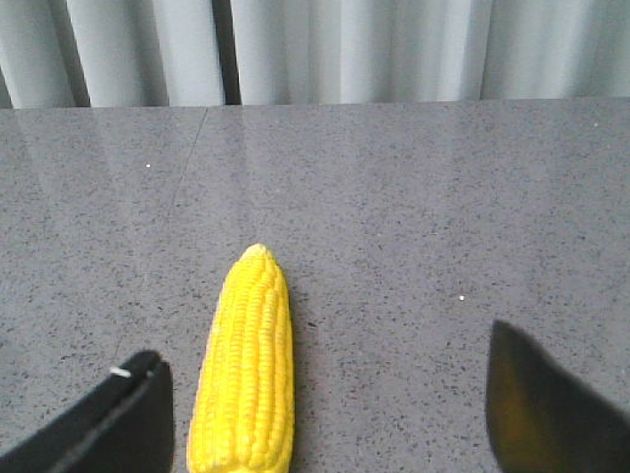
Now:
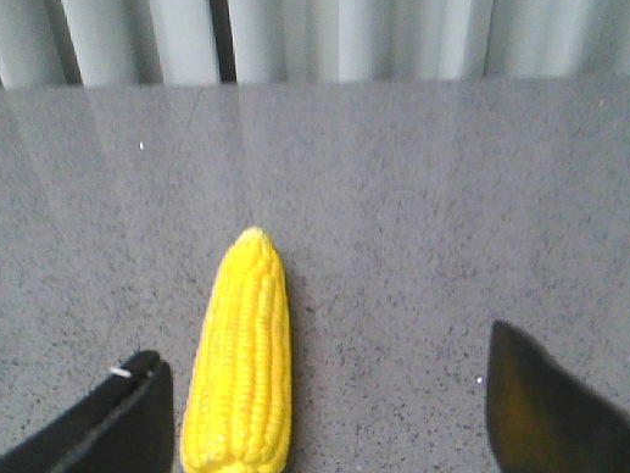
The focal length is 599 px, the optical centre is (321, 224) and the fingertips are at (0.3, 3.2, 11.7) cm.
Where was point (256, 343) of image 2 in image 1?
[260, 354]
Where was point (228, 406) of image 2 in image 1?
[233, 413]
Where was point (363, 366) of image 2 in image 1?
[364, 379]
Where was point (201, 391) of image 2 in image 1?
[207, 399]
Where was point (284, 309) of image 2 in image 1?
[287, 322]
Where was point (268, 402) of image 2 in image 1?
[272, 410]
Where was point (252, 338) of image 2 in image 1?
[257, 349]
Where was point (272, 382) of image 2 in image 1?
[275, 391]
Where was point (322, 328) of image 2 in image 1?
[323, 342]
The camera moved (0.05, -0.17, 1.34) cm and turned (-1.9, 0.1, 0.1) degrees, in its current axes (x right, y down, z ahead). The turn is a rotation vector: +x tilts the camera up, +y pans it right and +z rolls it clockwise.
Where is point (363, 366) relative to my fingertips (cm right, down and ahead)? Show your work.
Match in image 1: (364, 379)
Lens distortion: small
Without the rotation = (364, 379) rotated by (1.9, -0.1, -0.1) degrees = (363, 358)
Parallax in y = 358 - 366 = -8 px, too small to triangulate
Depth ≈ 34.9 cm
Right of the camera = (x - centre x) * depth / focal length = (363 - 321) * 34.9 / 599 = 2.4 cm
Down from the camera = (y - centre y) * depth / focal length = (366 - 224) * 34.9 / 599 = 8.3 cm
Offset = (right, down, depth) - fingertips = (2.4, 8.3, 34.9) - (0.3, 3.2, 11.7) = (2.1, 5.1, 23.2) cm
Would the fingertips close on that exact spot? no
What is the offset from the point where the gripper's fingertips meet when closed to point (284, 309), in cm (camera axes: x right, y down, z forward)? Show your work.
Match in image 1: (287, 322)
Lens distortion: small
Without the rotation = (287, 322) rotated by (1.9, -0.1, -0.1) degrees = (286, 302)
Parallax in y = 302 - 309 = -7 px, too small to triangulate
Depth ≈ 34.2 cm
Right of the camera = (x - centre x) * depth / focal length = (284 - 321) * 34.2 / 599 = -2.1 cm
Down from the camera = (y - centre y) * depth / focal length = (309 - 224) * 34.2 / 599 = 4.9 cm
Offset = (right, down, depth) - fingertips = (-2.1, 4.9, 34.2) - (0.3, 3.2, 11.7) = (-2.4, 1.7, 22.5) cm
Would the fingertips close on that exact spot? no
